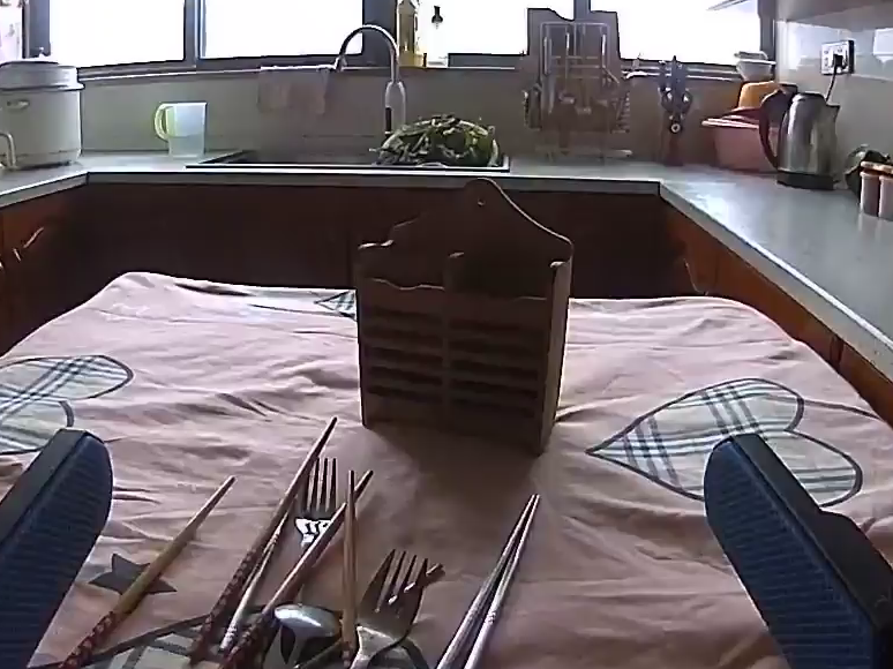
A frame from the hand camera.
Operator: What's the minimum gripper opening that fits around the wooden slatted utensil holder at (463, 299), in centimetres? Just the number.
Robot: 15.1
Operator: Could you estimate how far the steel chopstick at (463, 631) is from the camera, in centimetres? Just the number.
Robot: 30.5
